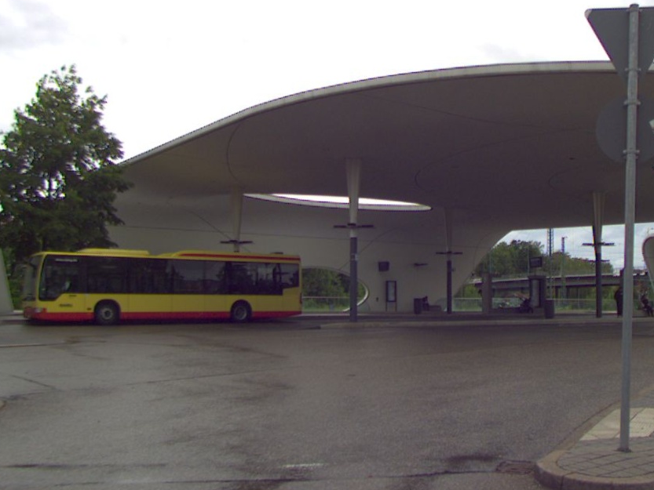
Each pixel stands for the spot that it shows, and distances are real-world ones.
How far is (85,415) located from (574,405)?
5.78 metres

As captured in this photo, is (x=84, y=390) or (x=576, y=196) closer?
(x=84, y=390)

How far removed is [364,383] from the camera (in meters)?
11.7

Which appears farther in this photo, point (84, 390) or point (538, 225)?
point (538, 225)

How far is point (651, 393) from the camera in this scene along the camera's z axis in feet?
32.4

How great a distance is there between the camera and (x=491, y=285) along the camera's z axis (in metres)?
49.1

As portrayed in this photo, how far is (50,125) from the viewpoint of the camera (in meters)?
33.5

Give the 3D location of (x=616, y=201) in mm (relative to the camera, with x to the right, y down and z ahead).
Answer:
(17264, -2504, 45435)

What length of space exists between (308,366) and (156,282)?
776 inches

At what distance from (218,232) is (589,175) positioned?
24487 millimetres

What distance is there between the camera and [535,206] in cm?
4825

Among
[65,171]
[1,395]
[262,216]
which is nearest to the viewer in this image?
[1,395]

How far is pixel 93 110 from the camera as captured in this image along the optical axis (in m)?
35.1

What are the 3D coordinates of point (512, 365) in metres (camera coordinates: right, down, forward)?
(3.37, 2.11, 13.90)

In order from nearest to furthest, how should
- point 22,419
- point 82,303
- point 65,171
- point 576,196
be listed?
point 22,419 < point 82,303 < point 65,171 < point 576,196

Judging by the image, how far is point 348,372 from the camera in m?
13.3

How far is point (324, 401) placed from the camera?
9997 millimetres

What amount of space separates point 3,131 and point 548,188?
2624 centimetres

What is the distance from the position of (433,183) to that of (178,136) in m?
13.2

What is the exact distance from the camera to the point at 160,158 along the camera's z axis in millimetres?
35829

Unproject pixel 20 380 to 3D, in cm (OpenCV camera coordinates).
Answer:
(-464, 200, 1214)

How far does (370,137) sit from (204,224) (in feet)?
79.2

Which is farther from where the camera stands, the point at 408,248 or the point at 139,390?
the point at 408,248
